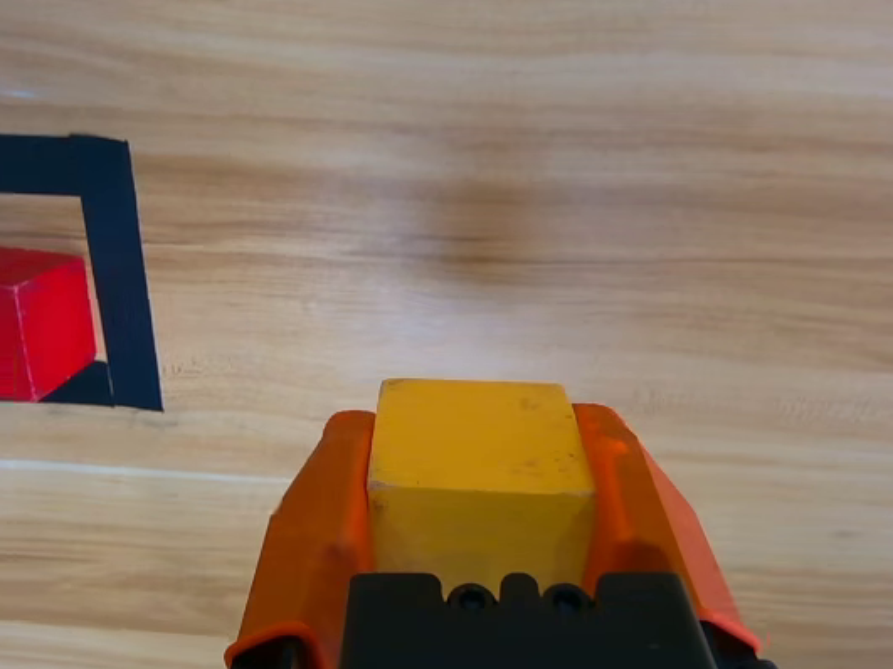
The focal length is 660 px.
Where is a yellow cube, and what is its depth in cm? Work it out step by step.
Pixel: (480, 471)
Endpoints: (369, 487), (592, 487)
Span in the image = 592 - 369 = 223 px
True span ~ 4.0 cm
Depth = focal length * true span / span in the image = 660 * 4.0 / 223 = 11.8 cm
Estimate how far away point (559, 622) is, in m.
0.076
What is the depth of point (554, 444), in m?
0.127
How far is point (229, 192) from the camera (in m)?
0.227
